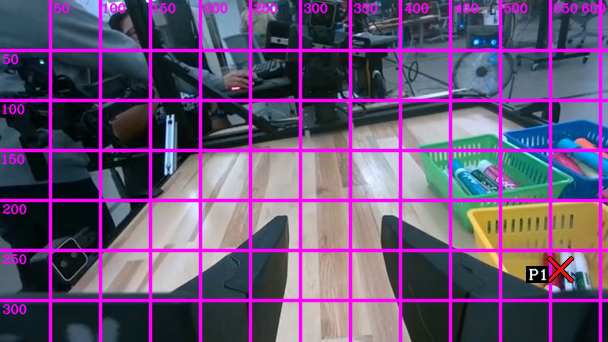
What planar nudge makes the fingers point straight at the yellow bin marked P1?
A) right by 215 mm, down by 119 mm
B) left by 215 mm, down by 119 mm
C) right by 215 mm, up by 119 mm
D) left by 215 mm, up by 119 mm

A) right by 215 mm, down by 119 mm

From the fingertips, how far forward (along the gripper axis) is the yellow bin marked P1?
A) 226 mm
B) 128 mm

B) 128 mm

